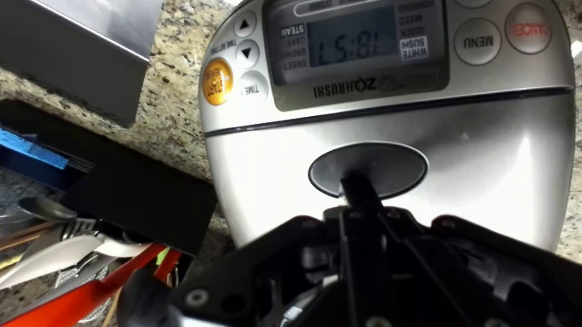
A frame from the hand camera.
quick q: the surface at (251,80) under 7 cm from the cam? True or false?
false
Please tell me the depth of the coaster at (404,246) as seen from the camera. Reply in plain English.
No coaster in view, so I can't say.
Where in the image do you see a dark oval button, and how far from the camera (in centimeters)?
(395,166), 16.8 cm
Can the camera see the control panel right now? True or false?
true
